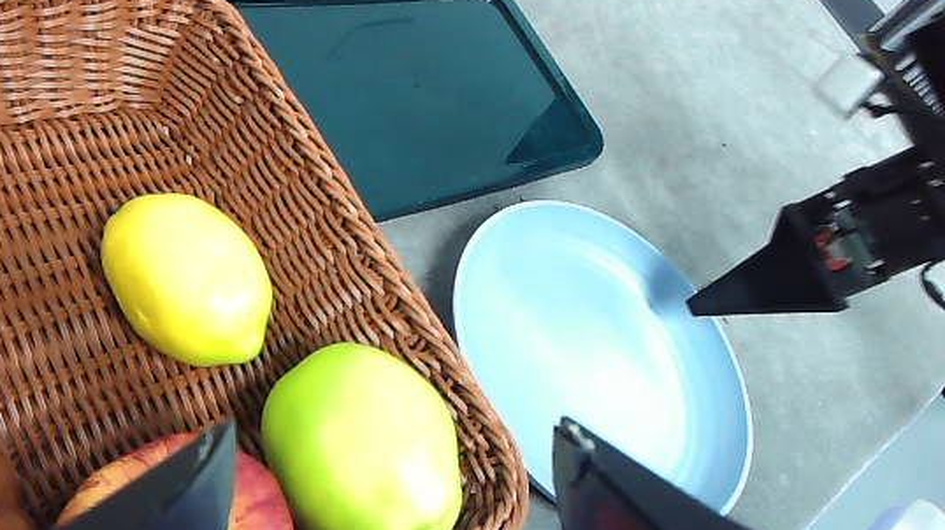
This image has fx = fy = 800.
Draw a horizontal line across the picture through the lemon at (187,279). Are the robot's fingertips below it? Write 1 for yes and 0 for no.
1.

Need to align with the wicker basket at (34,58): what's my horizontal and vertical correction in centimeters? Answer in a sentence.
Aligning the claw with the wicker basket at (34,58) in the gripper frame takes 15.6 cm left and 4.2 cm up.

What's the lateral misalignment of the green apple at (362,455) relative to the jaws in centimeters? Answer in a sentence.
The left/right gap between the gripper fingers and the green apple at (362,455) measures 1.1 cm left.

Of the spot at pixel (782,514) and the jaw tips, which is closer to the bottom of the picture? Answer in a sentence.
The spot at pixel (782,514) is closer to the bottom edge than the jaw tips.

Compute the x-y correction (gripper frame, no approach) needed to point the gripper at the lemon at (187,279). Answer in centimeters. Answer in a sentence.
The alignment correction needed for the lemon at (187,279) in the gripper's frame is 7.7 cm left and 2.9 cm down.

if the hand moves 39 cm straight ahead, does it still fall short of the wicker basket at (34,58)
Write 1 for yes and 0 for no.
0

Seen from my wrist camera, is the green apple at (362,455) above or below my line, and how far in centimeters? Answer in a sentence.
On the wrist cam picture, the green apple at (362,455) is away from where the fingers aim, vertically, by 7.9 cm down.

